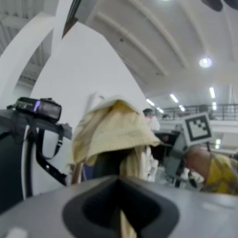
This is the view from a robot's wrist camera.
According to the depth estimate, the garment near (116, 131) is 0.19 meters from the camera.
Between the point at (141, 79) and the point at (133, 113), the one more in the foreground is the point at (133, 113).
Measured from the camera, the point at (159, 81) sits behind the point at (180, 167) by 5.32 meters.
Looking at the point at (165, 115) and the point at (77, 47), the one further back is the point at (165, 115).
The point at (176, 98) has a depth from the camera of 5.14 meters.
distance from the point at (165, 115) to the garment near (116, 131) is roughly 5.87 meters
